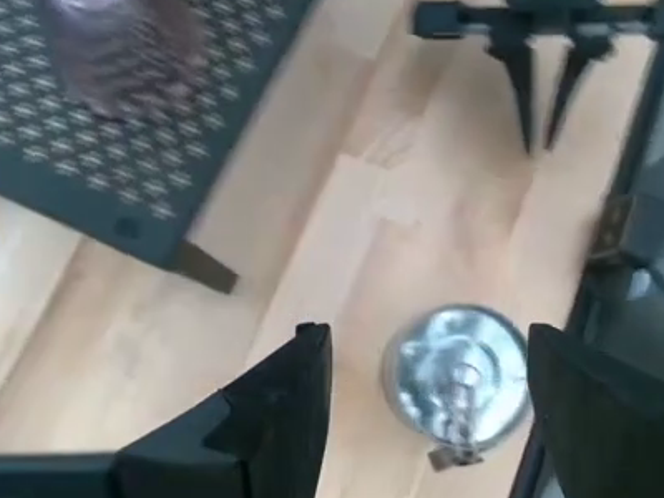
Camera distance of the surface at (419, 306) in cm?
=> 37.5
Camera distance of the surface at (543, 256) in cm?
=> 38.3
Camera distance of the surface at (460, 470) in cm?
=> 35.1
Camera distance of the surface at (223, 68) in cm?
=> 26.2
